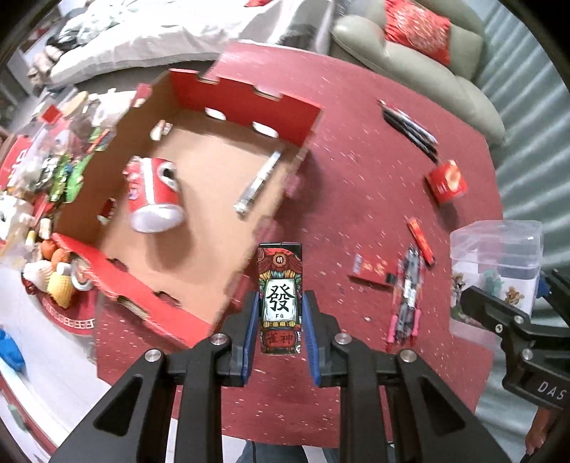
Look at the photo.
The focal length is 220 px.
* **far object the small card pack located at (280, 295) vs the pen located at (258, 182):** the pen
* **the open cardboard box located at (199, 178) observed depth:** 27.5 centimeters
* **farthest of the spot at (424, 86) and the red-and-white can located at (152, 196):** the spot at (424, 86)
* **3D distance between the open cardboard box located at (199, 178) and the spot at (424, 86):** 95.2 centimeters
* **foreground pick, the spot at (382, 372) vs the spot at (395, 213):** the spot at (382, 372)
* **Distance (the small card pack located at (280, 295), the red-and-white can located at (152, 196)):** 17.5 centimeters
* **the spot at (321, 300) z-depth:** 26.0 centimeters
